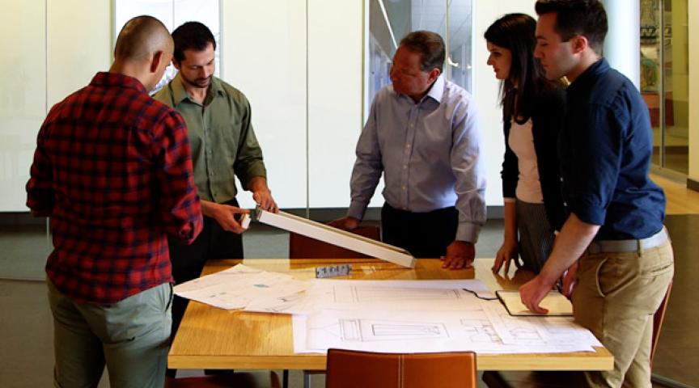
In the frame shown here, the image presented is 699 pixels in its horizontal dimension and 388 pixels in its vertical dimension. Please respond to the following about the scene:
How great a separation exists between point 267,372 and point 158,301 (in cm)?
70

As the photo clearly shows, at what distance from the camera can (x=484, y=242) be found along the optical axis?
268 inches

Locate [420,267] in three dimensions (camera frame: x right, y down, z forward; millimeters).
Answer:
(257, 266, 3178)

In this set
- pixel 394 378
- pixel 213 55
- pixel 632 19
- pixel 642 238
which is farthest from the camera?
pixel 632 19

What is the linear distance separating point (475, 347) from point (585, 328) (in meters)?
0.37

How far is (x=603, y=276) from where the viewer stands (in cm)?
241

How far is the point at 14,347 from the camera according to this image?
4.86 m

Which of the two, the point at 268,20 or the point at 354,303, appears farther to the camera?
the point at 268,20

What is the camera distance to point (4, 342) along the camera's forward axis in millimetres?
4945

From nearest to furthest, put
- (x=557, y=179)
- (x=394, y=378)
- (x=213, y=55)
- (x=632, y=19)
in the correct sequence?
(x=394, y=378), (x=557, y=179), (x=213, y=55), (x=632, y=19)

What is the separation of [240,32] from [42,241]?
2234 mm

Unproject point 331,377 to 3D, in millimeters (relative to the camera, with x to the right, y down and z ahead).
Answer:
(-42, 425, 2021)

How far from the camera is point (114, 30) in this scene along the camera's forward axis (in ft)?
20.7

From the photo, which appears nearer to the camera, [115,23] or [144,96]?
[144,96]

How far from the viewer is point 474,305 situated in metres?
2.61

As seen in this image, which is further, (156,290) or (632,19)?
(632,19)

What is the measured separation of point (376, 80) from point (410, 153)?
9.57 feet

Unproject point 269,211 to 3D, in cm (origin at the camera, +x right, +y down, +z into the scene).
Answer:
(-29, 6, 318)

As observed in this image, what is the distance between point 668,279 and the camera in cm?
244

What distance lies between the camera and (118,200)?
7.53ft

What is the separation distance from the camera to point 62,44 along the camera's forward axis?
634cm

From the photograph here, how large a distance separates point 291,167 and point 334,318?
13.3 feet

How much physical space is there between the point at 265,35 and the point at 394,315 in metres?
4.11
